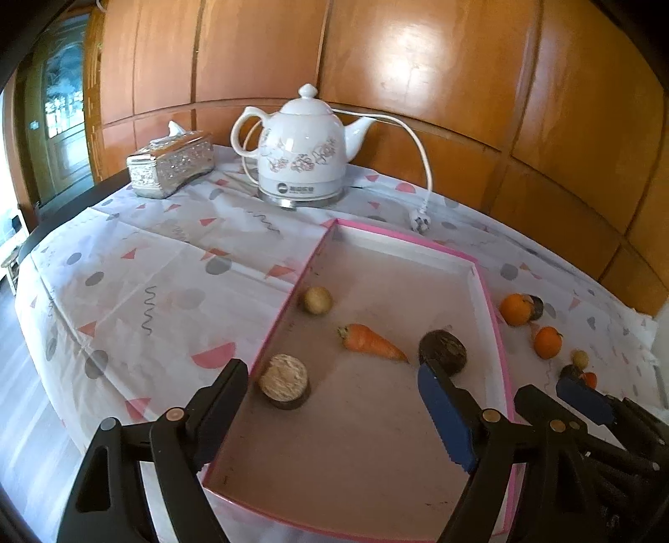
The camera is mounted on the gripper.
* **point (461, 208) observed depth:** 41.9 cm.
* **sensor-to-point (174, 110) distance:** 51.0 cm.
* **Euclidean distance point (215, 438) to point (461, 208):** 49.2 cm.
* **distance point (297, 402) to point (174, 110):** 83.3 cm.
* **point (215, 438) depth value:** 7.0 cm.
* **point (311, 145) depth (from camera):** 32.2 cm.
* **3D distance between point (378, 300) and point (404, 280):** 5.1 cm.
